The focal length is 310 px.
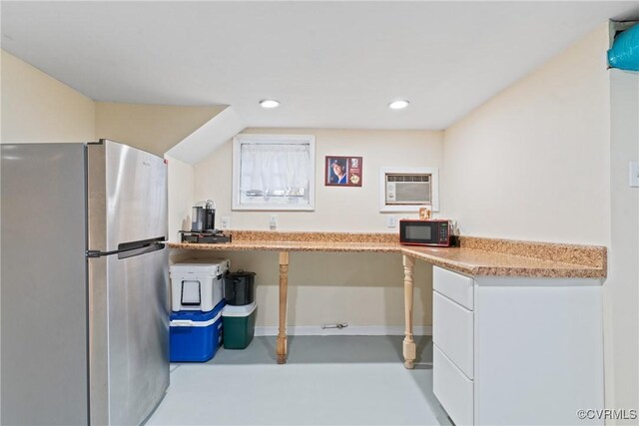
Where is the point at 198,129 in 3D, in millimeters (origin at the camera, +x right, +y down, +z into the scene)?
(-973, -673, 2496)

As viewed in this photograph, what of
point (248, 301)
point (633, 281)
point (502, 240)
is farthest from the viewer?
point (248, 301)

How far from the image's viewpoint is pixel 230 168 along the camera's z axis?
303 centimetres

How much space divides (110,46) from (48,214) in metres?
0.91

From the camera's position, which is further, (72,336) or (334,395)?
(334,395)

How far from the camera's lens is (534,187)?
1.82 m

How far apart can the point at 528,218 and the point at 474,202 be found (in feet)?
2.14

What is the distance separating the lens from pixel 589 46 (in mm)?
1467

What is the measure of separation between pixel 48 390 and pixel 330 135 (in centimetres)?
265

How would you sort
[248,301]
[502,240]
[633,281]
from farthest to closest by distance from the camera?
[248,301] → [502,240] → [633,281]

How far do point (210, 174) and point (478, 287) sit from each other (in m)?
2.51

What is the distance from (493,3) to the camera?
1.26 meters

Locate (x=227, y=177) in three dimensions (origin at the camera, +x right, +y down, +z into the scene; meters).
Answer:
(-0.90, -0.35, 3.03)

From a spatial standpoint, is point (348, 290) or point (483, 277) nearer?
point (483, 277)

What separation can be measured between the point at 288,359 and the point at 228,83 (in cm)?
211

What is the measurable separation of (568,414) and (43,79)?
334cm

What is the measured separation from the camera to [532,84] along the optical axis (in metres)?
1.84

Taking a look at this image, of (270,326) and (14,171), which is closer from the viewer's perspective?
(14,171)

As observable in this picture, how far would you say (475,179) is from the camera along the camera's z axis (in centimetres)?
250

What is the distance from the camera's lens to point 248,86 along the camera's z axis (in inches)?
82.1

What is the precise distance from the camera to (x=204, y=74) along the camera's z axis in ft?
6.29

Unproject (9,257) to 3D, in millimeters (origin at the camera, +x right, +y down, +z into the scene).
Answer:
(-1390, 201, 1396)

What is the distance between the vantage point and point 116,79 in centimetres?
201
